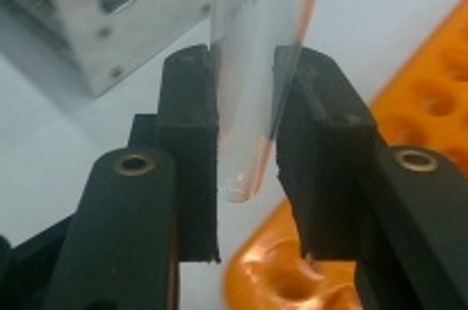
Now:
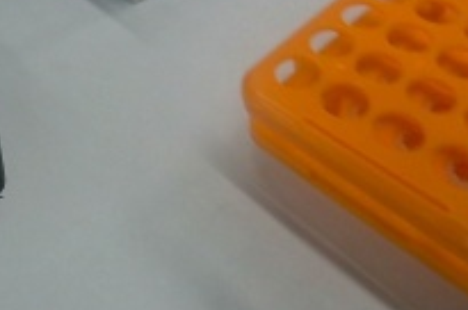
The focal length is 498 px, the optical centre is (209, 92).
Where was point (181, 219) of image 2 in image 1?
out of view
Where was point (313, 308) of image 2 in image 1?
out of view
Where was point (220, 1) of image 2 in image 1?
hidden
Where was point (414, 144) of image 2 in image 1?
out of view
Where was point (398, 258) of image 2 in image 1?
out of view
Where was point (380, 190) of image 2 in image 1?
out of view
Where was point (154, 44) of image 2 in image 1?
hidden
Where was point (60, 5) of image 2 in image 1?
[8, 99]
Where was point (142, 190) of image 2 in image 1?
out of view
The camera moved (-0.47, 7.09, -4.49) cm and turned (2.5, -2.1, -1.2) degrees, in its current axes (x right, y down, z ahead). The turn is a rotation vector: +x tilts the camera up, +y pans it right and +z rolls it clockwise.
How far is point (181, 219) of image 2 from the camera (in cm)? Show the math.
In image 1: out of view, so can't triangulate
Estimated depth ≈ 21.2 cm
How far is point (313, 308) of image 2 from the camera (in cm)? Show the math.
In image 1: out of view, so can't triangulate
Estimated depth ≈ 18.2 cm
